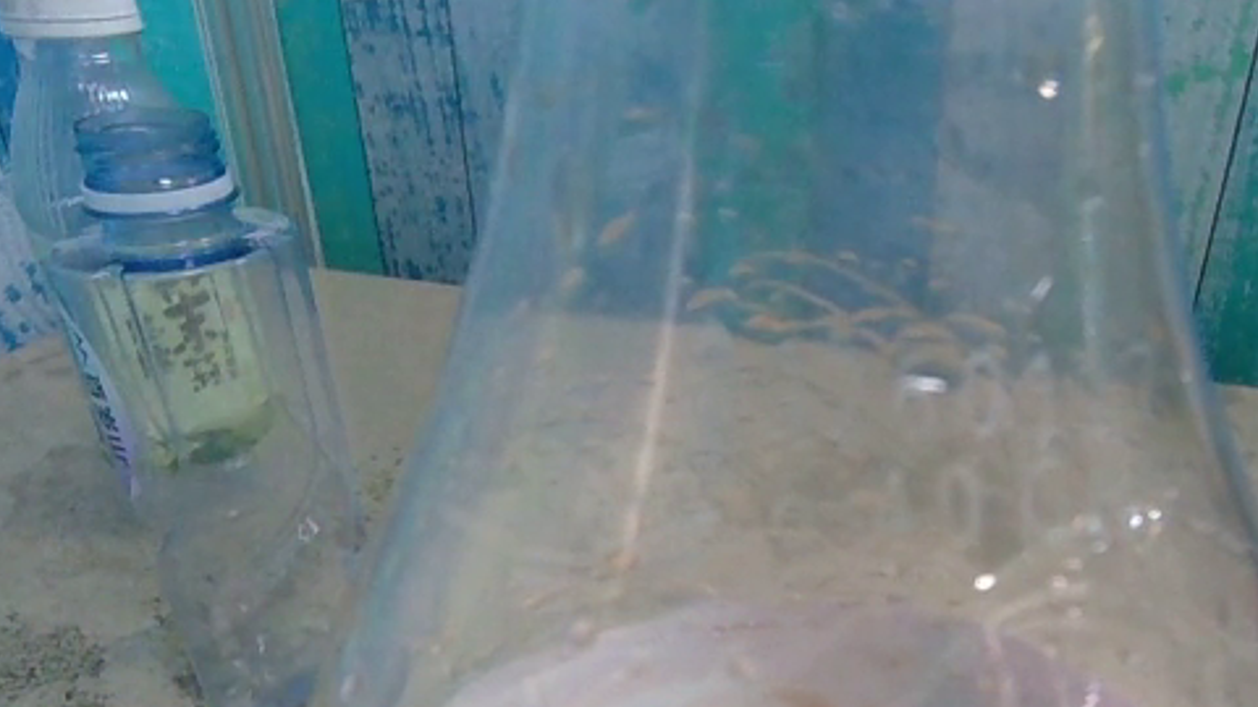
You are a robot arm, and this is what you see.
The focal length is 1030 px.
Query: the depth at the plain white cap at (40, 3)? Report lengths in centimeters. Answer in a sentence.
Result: From the lens, the plain white cap at (40, 3) is about 32.1 centimeters away.
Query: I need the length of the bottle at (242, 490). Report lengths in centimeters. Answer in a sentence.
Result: The object referred to as the bottle at (242, 490) is roughly 15.5 centimeters long.
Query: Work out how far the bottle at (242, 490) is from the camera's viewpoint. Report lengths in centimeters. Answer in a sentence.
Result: The camera is separated from the bottle at (242, 490) by 26.0 centimeters.
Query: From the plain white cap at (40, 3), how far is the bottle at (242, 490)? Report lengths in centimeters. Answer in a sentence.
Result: In the real scene, the plain white cap at (40, 3) and the bottle at (242, 490) are separated by 19.3 centimeters, point to point.
